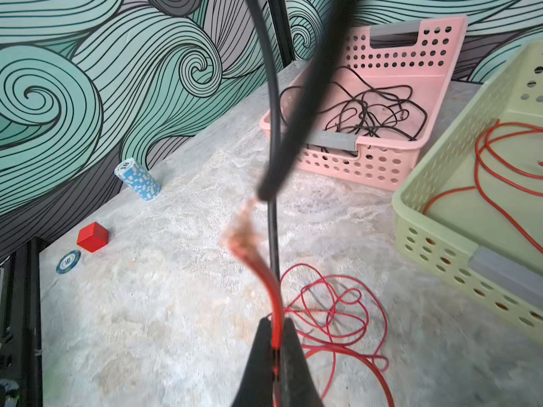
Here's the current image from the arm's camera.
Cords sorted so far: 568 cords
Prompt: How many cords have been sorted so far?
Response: 568 cords

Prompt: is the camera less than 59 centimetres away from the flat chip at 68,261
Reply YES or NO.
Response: YES

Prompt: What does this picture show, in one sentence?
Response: It shows a robot or hand-held gripper's view of a tabletop with red and black cords, two plastic baskets and a few small objects.

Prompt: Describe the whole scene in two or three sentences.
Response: A pale, marbled tabletop holds a pink basket with black cord in it, a green basket with red cord in it, and a loose tangle of red cord. On the left are a red cube, a chip lying flat and a stack of blue and white chips. A backdrop of teal, grey and black swirls stands behind the table, and blurry cords hang close to the camera.

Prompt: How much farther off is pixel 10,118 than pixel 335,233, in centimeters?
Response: 10.7 centimetres

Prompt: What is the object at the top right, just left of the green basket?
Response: It is a pink plastic basket with holes in its sides.

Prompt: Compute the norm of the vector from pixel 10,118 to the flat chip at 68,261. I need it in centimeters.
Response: 24.2 centimetres

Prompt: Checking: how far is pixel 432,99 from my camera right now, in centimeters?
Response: 36.5 centimetres

